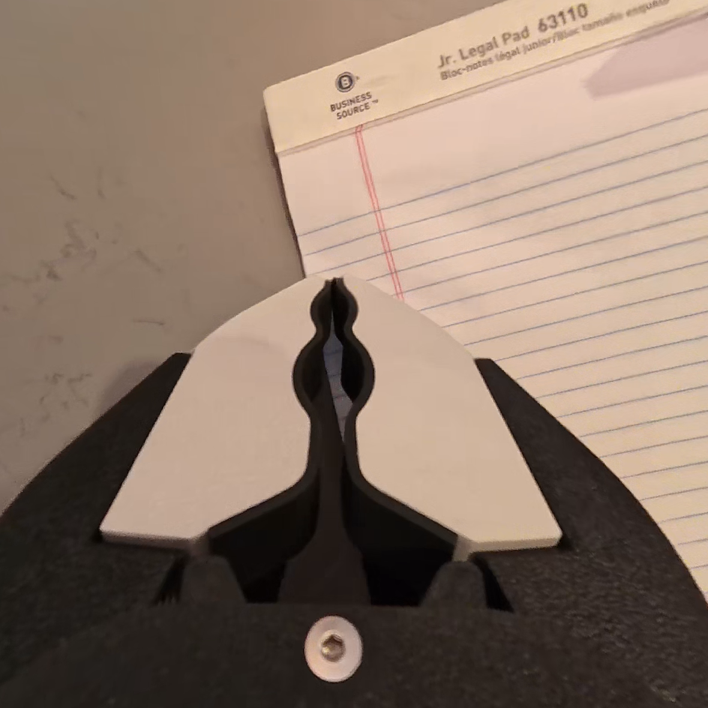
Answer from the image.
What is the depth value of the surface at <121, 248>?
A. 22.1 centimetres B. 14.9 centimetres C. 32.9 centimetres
B
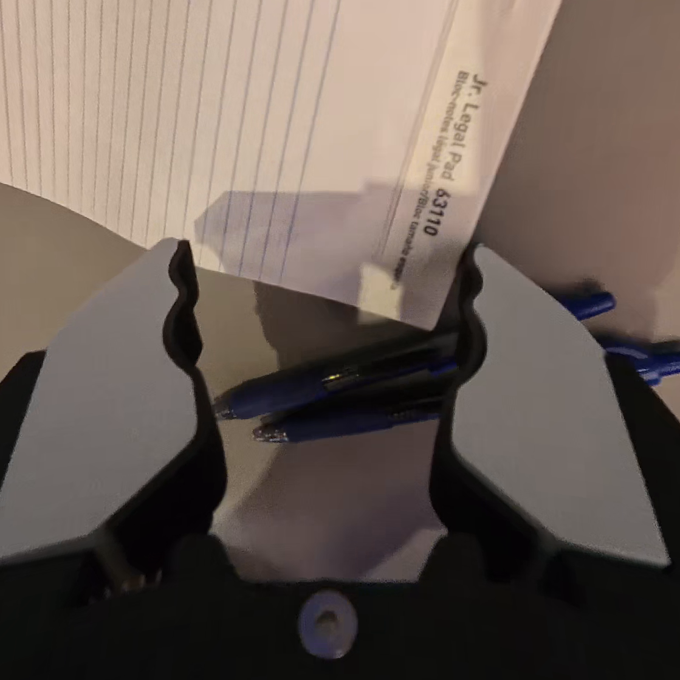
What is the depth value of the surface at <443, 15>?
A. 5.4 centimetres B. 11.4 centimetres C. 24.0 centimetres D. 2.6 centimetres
B
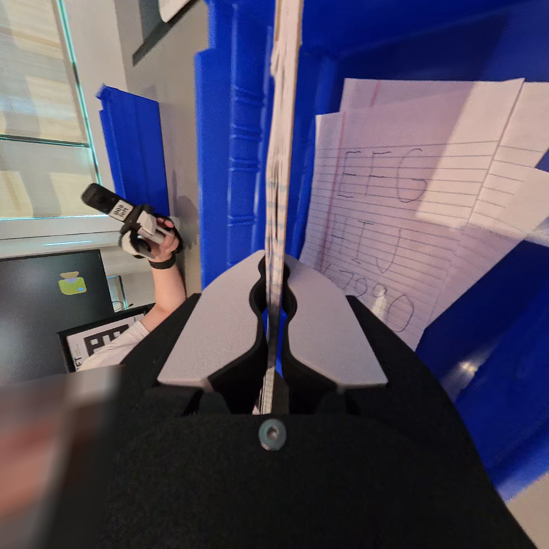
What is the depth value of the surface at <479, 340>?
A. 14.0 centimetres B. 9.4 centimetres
A
